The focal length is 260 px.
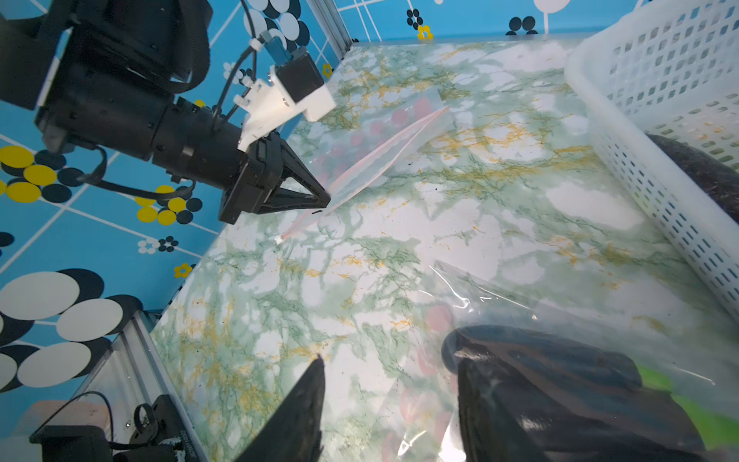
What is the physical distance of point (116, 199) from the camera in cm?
44.2

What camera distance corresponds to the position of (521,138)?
1.132ft

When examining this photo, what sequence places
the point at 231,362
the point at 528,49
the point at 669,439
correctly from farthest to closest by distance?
the point at 528,49 → the point at 231,362 → the point at 669,439

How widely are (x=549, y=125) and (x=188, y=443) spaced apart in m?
0.607

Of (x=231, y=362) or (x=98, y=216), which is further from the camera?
(x=98, y=216)

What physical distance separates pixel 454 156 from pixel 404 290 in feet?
0.631

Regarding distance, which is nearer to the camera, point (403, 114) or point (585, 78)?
point (585, 78)

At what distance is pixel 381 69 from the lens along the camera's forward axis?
0.543 meters

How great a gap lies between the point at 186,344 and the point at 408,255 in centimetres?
39.0

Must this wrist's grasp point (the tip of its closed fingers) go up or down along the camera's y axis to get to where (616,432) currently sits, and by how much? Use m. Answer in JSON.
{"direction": "down", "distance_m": 0.082}

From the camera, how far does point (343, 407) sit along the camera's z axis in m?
0.285

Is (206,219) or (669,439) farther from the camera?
(206,219)

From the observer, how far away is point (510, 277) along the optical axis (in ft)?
0.912

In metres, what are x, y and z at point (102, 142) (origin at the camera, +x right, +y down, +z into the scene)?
(-0.209, -0.058, 0.191)

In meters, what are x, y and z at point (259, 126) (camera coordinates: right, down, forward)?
(-0.111, -0.083, 0.230)

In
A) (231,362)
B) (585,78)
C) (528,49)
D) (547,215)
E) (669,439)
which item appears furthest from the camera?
(528,49)

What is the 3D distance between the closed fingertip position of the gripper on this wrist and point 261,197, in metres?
0.205

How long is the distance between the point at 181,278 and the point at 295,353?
15.17 inches

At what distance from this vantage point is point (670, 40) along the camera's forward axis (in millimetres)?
237

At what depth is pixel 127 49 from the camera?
0.174 metres

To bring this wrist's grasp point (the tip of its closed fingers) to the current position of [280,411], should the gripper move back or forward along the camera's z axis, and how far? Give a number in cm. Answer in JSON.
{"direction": "back", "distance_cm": 2.8}

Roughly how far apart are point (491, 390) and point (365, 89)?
0.554 m

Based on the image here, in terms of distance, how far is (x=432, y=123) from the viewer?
16.46 inches

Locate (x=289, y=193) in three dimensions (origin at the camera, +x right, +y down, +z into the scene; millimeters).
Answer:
(-107, -34, 291)

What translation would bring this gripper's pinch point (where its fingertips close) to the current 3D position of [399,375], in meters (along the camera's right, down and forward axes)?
(0.016, 0.100, 0.182)

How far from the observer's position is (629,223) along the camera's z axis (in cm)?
25.9

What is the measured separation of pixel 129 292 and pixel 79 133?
45.1cm
